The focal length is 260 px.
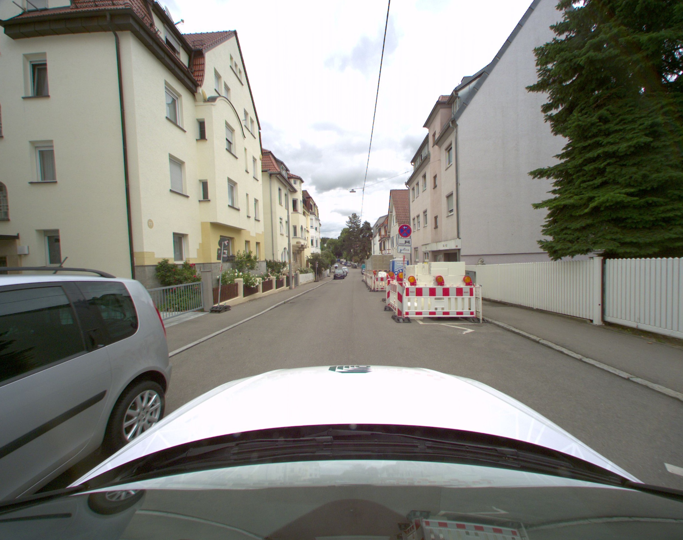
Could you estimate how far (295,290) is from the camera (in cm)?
2068

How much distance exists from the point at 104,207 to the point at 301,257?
29417mm

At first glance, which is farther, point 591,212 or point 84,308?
point 591,212

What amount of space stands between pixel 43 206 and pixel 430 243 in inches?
740

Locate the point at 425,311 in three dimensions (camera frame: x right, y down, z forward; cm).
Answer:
(243, 128, 778)

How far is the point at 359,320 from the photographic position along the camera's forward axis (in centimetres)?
768

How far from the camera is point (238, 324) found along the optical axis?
793 cm

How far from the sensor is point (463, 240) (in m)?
13.9

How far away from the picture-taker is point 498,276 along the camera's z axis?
10.6 meters

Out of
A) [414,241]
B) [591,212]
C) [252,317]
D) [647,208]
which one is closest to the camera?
[647,208]

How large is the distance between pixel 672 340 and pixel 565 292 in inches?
90.1

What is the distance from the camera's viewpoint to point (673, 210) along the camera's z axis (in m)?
5.55

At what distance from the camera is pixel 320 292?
19299mm

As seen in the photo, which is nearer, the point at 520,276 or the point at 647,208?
the point at 647,208

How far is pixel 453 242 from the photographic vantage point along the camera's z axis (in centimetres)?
1409

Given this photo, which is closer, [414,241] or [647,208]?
[647,208]

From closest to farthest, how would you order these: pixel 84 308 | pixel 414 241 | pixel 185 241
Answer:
pixel 84 308
pixel 185 241
pixel 414 241

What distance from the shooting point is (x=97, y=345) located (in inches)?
80.5

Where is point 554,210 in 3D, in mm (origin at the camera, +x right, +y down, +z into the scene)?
(6325, -1729, 7749)

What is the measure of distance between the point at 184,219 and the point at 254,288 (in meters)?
4.72

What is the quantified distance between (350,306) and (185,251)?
8.66 metres

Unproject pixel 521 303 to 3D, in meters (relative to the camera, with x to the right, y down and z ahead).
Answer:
(6.27, 1.23, 9.14)

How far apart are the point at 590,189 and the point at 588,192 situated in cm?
29
